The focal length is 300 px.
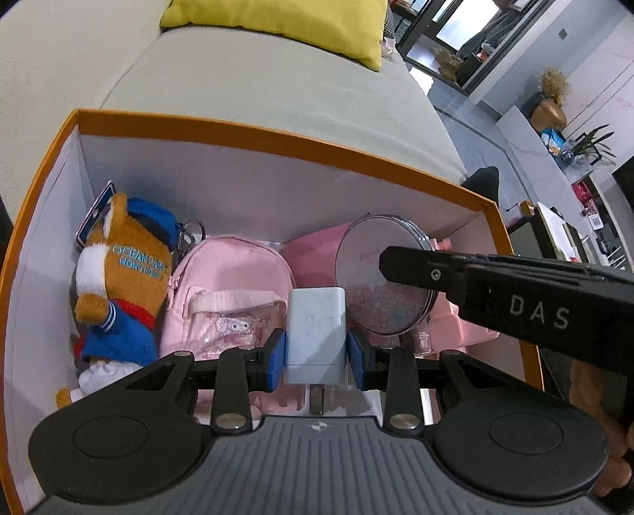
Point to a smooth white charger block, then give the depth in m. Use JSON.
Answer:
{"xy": [316, 336], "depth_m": 0.134}

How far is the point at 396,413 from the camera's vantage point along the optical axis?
63mm

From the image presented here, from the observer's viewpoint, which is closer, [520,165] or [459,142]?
[459,142]

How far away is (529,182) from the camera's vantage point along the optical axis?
6.263 ft

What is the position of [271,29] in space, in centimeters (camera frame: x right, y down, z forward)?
(-8.5, -43.4, 41.3)

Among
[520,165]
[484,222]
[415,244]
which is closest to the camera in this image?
[415,244]

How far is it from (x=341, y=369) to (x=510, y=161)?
256.6 cm

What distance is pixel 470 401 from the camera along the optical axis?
0.06 meters

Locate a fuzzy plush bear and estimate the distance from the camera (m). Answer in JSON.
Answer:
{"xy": [126, 278], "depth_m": 0.126}

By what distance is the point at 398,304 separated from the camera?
0.16 m

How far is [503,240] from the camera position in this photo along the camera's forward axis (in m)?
0.20

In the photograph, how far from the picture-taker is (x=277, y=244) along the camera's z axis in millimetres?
235

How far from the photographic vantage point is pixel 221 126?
0.425ft

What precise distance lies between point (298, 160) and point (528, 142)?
2.72 metres

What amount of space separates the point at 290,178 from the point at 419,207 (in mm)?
101

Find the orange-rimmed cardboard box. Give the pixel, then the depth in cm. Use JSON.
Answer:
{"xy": [277, 134], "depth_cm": 14.0}

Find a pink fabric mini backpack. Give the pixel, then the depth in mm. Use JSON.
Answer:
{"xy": [230, 292], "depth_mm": 171}

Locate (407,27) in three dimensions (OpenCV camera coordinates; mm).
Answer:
(695, -1868, 1691)

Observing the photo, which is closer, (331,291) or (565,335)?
(565,335)

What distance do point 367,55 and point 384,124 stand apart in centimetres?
21.3

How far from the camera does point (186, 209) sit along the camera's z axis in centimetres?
17.7
